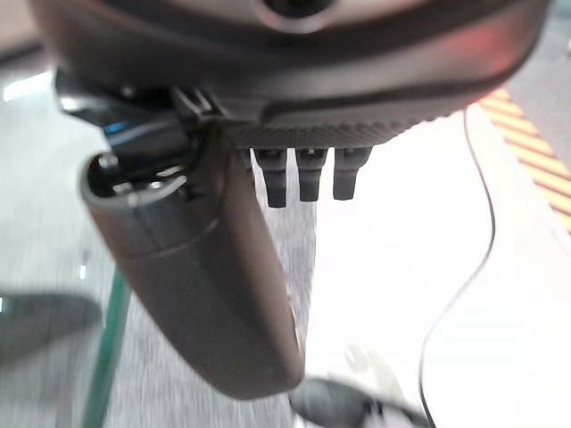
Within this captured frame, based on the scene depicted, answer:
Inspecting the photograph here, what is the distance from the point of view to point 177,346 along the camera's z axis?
64 mm

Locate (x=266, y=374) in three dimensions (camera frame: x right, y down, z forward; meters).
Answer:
(-0.004, 0.044, 0.076)

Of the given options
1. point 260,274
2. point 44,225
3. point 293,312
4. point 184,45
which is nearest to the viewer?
point 184,45

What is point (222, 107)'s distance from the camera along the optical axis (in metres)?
0.051

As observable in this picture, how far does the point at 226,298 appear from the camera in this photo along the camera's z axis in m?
0.058

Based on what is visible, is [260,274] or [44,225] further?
[44,225]

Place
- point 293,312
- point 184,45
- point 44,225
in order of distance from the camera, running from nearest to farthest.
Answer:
point 184,45, point 293,312, point 44,225

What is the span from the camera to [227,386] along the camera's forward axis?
7.6cm

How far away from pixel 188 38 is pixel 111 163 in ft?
0.084

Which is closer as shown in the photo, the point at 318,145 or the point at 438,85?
the point at 438,85

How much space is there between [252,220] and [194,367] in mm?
42

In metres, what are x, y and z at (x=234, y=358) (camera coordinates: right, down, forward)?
(-0.012, 0.035, 0.069)

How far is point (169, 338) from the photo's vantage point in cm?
6.3

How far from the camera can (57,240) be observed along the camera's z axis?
1.890 ft

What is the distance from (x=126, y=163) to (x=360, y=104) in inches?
1.78

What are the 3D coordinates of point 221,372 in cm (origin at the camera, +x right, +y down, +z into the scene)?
(-1.6, 4.0, 7.1)

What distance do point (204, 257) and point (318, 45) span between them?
42mm

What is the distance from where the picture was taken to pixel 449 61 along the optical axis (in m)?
0.045

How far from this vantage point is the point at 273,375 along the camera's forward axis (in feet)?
0.253

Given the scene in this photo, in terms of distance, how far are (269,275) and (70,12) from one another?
6.1cm

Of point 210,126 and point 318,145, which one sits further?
point 318,145

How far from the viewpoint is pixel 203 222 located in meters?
0.049

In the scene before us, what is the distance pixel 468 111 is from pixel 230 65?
0.700m
